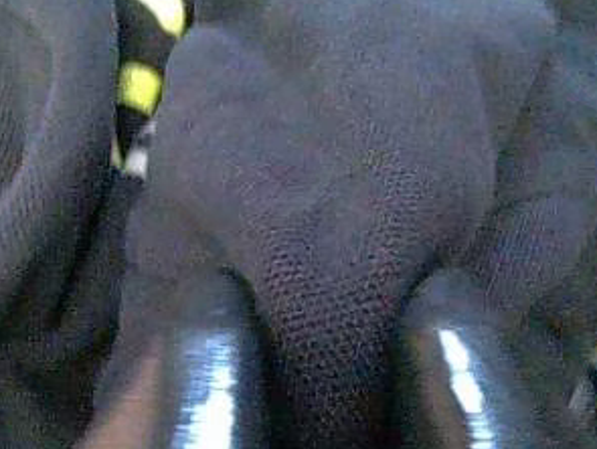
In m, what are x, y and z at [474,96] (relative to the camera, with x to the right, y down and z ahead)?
(0.024, -0.017, 0.117)

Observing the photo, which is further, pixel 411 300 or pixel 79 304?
pixel 79 304

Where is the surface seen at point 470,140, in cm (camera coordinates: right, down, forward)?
(2.2, -1.1, 10.8)

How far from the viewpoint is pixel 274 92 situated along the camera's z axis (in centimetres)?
11.9

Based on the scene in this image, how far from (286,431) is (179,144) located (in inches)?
2.11

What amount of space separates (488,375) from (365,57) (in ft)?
0.196

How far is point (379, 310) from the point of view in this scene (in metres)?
0.081

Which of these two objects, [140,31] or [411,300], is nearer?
[411,300]

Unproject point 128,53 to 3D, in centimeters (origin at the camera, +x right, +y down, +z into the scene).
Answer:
(-3.0, -3.0, 14.9)

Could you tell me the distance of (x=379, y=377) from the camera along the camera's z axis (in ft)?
0.258

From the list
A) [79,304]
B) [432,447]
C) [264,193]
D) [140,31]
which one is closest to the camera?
[432,447]

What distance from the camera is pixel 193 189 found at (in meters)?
0.109

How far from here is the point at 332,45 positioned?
0.398ft

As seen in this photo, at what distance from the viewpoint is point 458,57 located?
122 mm

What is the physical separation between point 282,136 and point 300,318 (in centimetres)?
3.4

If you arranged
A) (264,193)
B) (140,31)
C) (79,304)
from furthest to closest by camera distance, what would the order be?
(140,31)
(79,304)
(264,193)

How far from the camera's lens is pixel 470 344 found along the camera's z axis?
0.233ft

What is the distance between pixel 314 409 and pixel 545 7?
4.51 inches

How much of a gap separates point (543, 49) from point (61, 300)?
93 mm

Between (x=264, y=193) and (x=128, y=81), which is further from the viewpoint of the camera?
(x=128, y=81)

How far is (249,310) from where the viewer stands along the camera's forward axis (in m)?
0.079

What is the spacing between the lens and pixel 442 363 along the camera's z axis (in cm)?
7.0
